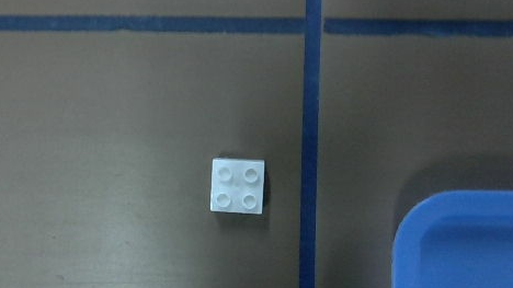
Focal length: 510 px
Relative to the camera, the white block located at (236,179) sits at a depth of 31.9 centimeters.
The width across the white block located at (236,179) works out to 3.2 centimeters.
